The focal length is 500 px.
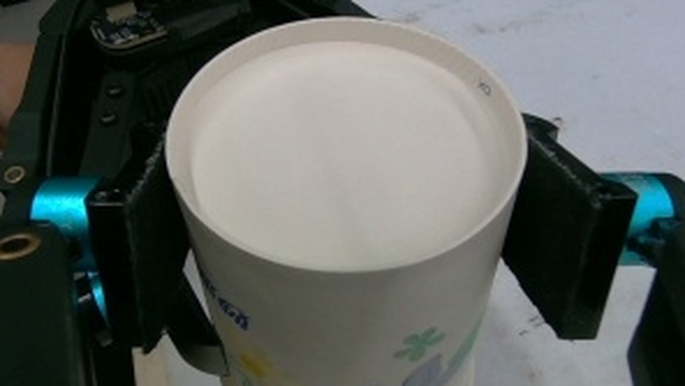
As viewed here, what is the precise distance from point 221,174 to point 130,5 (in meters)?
0.100

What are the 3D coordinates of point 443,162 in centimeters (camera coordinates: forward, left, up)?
(8.2, -1.6, 0.5)

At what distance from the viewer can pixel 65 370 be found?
0.048 m

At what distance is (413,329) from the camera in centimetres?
8.0

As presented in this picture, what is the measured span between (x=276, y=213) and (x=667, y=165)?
0.952 feet

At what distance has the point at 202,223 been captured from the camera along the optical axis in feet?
0.236

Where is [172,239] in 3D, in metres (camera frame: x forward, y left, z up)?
(0.087, 0.030, -0.008)

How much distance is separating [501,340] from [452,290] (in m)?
0.165

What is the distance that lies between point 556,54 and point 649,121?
86mm

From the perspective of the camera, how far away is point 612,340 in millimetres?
225

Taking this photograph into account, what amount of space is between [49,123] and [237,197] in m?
0.076

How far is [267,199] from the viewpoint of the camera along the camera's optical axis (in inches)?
3.06

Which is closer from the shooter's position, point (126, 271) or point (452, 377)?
point (126, 271)

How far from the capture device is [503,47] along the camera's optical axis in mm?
387

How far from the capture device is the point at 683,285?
2.65 inches

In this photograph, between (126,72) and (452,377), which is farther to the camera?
(126,72)

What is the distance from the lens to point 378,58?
0.320ft

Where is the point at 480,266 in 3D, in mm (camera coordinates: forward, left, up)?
(80, -21, -11)

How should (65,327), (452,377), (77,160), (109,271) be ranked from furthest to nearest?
1. (77,160)
2. (452,377)
3. (109,271)
4. (65,327)

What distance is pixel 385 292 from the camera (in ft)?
0.235

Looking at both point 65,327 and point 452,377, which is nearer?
point 65,327

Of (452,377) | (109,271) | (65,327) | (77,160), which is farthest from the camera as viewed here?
(77,160)

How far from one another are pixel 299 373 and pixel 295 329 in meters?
0.013
